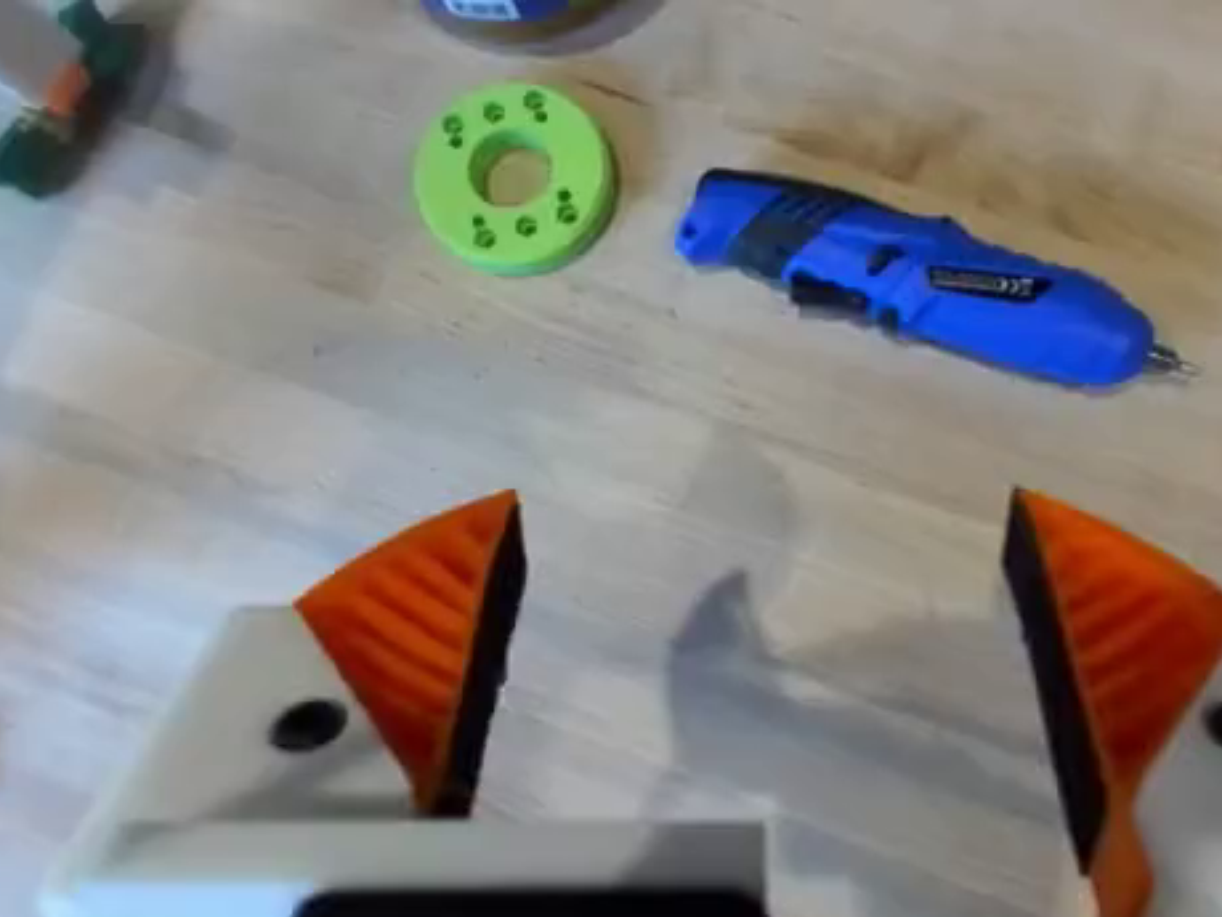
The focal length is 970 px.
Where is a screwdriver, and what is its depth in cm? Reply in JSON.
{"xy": [912, 267], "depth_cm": 40.1}
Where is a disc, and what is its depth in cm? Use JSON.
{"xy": [519, 182], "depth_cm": 45.5}
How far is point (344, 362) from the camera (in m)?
0.45
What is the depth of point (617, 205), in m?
0.46
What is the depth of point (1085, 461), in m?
0.43
